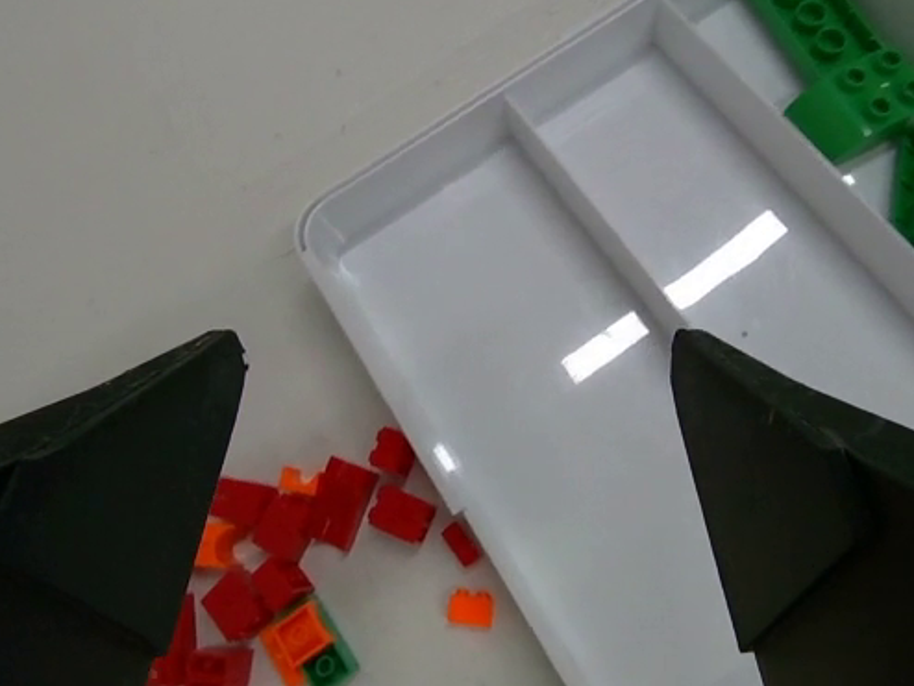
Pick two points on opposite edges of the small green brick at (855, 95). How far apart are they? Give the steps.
Actual size ≈ 3.5 cm
Opposite edges: (836, 68), (885, 140)
Size in pixels = √((885 - 836)² + (140 - 68)²) = 87 px
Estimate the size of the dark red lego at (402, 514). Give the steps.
Actual size ≈ 2.2 cm
Opposite edges: (375, 501), (428, 528)
Size in pixels = √((428 - 375)² + (528 - 501)²) = 59 px
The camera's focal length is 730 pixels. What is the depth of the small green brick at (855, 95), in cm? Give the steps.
Distance from the camera = focal length · actual size / size in pixels = 730 · 3.5 / 87 = 29.4 cm
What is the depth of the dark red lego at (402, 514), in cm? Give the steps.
Distance from the camera = focal length · actual size / size in pixels = 730 · 2.2 / 59 = 27.2 cm
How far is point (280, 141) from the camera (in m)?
0.357
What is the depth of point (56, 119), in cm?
38.3
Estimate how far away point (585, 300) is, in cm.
29.9
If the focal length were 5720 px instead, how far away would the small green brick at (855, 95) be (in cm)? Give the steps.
Distance from the camera = focal length · actual size / size in pixels = 5720 · 3.5 / 87 = 230.1 cm
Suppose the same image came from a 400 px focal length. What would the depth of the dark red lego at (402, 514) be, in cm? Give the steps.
Distance from the camera = focal length · actual size / size in pixels = 400 · 2.2 / 59 = 14.9 cm
